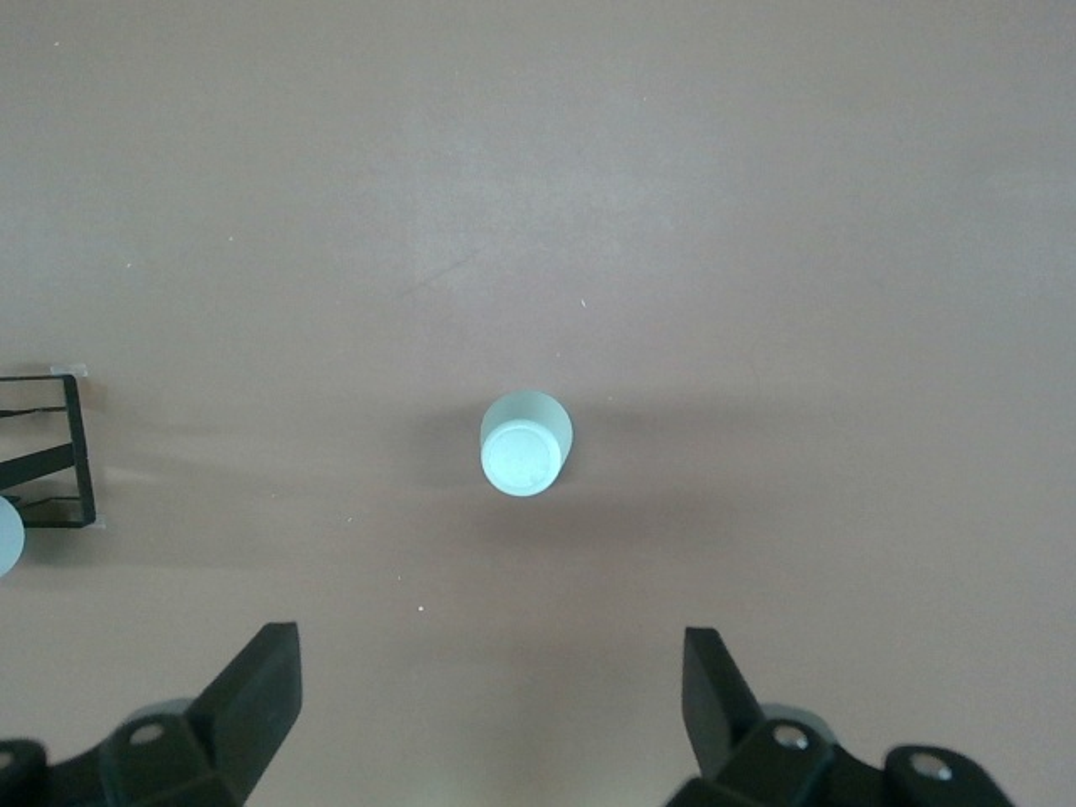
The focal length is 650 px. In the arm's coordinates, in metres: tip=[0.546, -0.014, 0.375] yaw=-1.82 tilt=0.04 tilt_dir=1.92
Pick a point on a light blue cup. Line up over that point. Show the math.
Light blue cup: at (525, 424)
Where the gripper would land: (536, 434)
Gap right in the image ≈ -0.008 m
Gap up in the image ≈ 0.006 m
Image right, in the arm's axes = (cos(yaw), sin(yaw)) = (cos(-1.82), sin(-1.82)) = (-0.247, -0.969)
Image up, in the arm's axes = (-sin(yaw), cos(yaw)) = (0.969, -0.247)
Move = gap right · image right + gap up · image up = -0.008 · (-0.247, -0.969) + 0.006 · (0.969, -0.247) = (0.008, 0.006) m
Goal = tip + move = (0.546, -0.014) + (0.008, 0.006) = (0.554, -0.008) m
Distance to move = √(0.008² + 0.006²) = 0.010 m
Lined up before moving (within 0.02 m)? 0.010 < 0.02, so yes
